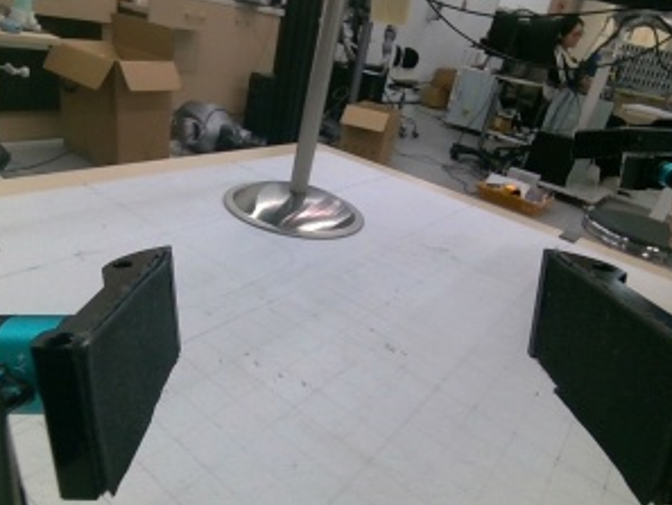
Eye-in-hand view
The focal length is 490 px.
Input: By how much does the camera's distance to the surface at <390, 227> exceed its distance to the surface at <553, 449>?
Output: approx. 25.7cm
Input: between the surface at <265, 207> and the surface at <188, 277> which is further from camera
Output: the surface at <265, 207>
Input: How far from the surface at <265, 207> is the surface at <315, 483>?
Output: approx. 31.3cm
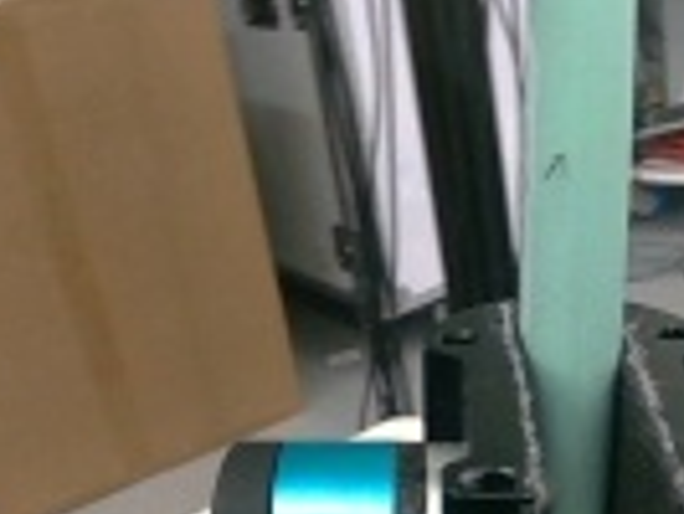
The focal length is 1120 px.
Input: By how much does the camera's distance to the surface at <362, 372> exceed its distance to the surface at <480, 105>?
Output: approx. 85.1cm
Input: How far from the surface at <460, 280> is the surface at <460, 228>?
Output: approx. 7.7cm
